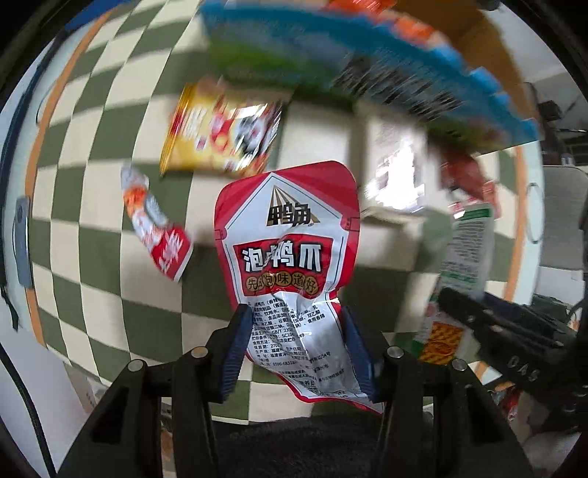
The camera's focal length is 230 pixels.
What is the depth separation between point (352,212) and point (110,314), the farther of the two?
97 millimeters
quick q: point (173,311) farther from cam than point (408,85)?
Yep
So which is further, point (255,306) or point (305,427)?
Point (305,427)
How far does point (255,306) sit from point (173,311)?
142 millimeters
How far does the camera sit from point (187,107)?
164 millimeters
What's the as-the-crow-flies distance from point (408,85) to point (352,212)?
156 millimeters
